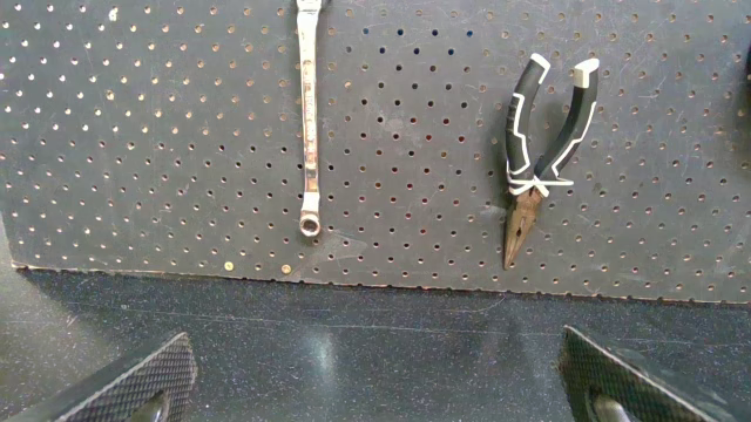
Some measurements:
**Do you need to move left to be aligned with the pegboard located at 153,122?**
yes

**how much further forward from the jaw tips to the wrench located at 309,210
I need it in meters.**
0.206

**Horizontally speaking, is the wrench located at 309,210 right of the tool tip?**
no

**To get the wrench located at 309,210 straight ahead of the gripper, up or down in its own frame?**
down

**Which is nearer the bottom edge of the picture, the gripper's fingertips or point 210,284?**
the gripper's fingertips

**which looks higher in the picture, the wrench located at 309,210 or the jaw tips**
the wrench located at 309,210

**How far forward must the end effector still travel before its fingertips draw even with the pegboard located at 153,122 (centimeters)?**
22.9

